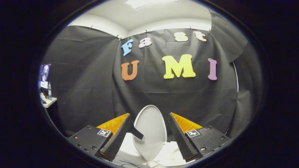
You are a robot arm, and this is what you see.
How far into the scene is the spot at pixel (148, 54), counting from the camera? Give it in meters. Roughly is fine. That's 1.02 meters.
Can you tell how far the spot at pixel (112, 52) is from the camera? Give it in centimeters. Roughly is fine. Roughly 107 centimeters.
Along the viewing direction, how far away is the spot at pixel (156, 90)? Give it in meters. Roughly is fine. 0.98 meters, roughly.
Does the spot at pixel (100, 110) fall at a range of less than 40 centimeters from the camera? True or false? false
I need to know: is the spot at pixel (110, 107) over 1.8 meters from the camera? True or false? false
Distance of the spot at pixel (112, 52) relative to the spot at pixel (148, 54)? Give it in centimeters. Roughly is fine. It comes to 65 centimeters.
